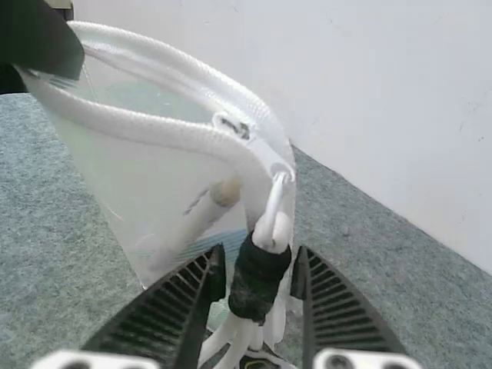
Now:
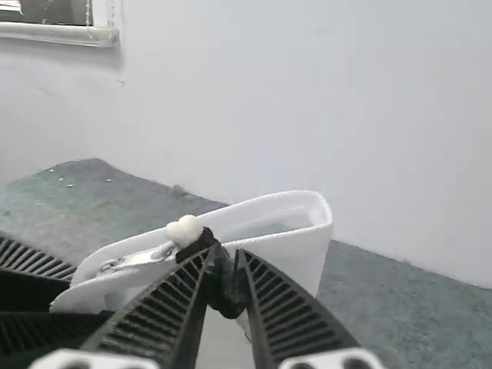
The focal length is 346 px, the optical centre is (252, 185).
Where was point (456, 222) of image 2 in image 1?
out of view
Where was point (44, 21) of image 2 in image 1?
out of view
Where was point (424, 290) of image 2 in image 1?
out of view
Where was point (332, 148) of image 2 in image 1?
out of view
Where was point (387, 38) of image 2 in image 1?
out of view
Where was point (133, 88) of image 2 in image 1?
out of view
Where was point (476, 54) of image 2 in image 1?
out of view
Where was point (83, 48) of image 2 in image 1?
out of view
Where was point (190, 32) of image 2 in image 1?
out of view
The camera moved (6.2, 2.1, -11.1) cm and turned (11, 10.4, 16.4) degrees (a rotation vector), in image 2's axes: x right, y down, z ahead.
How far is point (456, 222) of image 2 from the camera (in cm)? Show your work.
In image 1: out of view, so can't triangulate
Estimated depth ≈ 46.8 cm
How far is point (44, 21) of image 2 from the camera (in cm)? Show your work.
In image 1: out of view, so can't triangulate
Estimated depth ≈ 77.8 cm
